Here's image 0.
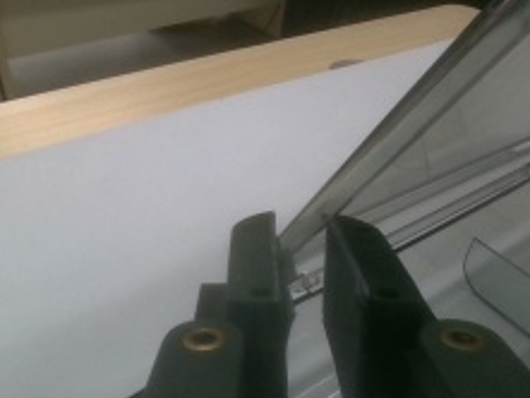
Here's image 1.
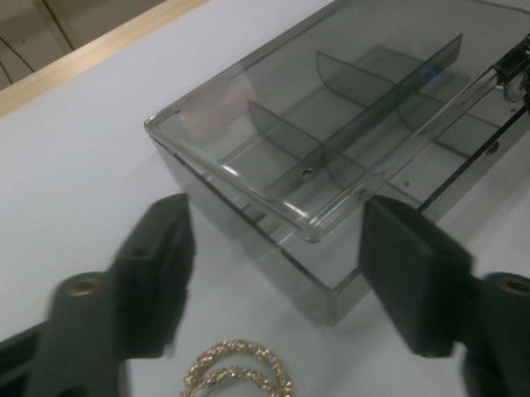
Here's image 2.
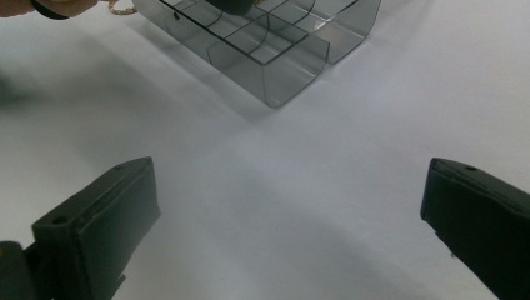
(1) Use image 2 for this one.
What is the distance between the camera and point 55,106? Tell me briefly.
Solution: The z-distance from the camera to point 55,106 is 210 mm.
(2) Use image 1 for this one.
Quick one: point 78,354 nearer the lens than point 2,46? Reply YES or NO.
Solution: YES
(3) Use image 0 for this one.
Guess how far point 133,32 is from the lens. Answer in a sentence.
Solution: Relative to the camera, point 133,32 sits at a depth of 1514 mm.
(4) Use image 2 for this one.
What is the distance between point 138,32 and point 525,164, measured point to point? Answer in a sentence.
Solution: The segment joining point 138,32 and point 525,164 has a length of 311 mm.
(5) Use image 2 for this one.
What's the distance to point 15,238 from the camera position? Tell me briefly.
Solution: The camera depth at point 15,238 is 153 mm.
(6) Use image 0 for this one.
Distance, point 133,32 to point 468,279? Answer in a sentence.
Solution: The vector from point 133,32 to point 468,279 has a length of 1467 mm.
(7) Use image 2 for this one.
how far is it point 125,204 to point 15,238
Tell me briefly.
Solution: The estimated distance from point 15,238 to point 125,204 is 136 mm.
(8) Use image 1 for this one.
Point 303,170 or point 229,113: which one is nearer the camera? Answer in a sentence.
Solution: Weighing point 303,170 against point 229,113 for camera distance, the nearer is point 303,170.
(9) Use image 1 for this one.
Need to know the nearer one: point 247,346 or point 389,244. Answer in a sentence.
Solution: In the comparison between point 247,346 and point 389,244, the closer to the camera is point 389,244.
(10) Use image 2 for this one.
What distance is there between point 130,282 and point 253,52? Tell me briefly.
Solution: The distance from point 130,282 to point 253,52 is 180 mm.
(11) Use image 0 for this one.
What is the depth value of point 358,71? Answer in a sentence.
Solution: Seen from the camera, point 358,71 lies at a depth of 393 mm.
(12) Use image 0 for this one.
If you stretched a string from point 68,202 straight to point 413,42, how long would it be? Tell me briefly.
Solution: The Euclidean distance from point 68,202 to point 413,42 measures 391 mm.
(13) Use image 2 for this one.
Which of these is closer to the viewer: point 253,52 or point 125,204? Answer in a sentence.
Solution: When point 253,52 and point 125,204 are compared by distance to the camera, the closer is point 125,204.
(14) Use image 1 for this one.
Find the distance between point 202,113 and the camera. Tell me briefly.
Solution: Point 202,113 is at a depth of 200 mm.
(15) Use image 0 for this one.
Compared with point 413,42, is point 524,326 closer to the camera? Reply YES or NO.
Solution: YES
